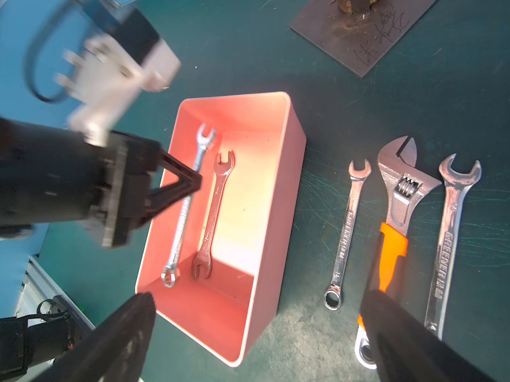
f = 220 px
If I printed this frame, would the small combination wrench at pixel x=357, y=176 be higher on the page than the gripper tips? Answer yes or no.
yes

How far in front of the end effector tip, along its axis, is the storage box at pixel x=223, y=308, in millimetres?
118 millimetres

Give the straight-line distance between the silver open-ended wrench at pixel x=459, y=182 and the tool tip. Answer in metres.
0.223 metres

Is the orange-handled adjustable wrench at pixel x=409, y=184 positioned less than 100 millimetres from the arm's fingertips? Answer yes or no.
no

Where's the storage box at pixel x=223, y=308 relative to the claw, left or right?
left

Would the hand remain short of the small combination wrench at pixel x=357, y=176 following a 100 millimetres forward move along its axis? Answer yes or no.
yes

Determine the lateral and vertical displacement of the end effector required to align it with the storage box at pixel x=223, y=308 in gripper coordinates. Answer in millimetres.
36 millimetres left, then 158 millimetres down

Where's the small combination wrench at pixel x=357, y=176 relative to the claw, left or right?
right

